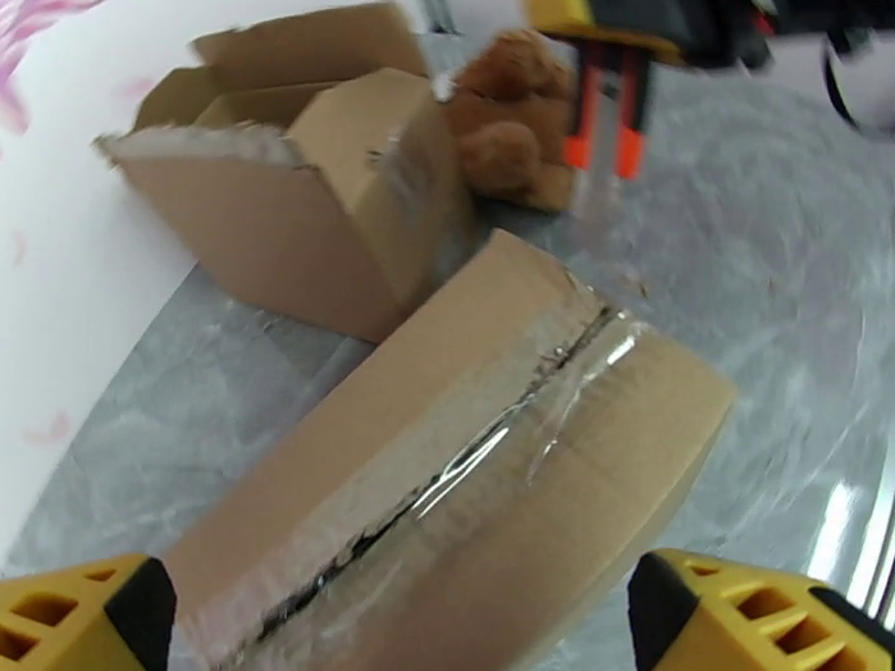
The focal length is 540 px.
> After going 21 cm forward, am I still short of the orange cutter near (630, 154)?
No.
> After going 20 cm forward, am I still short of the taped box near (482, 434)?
No.
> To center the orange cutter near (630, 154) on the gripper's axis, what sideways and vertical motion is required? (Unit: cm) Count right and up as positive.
(+8.5, +5.7)
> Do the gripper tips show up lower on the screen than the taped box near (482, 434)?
Yes.
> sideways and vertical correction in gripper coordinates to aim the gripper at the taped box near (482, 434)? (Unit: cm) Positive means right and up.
(+2.7, -4.2)
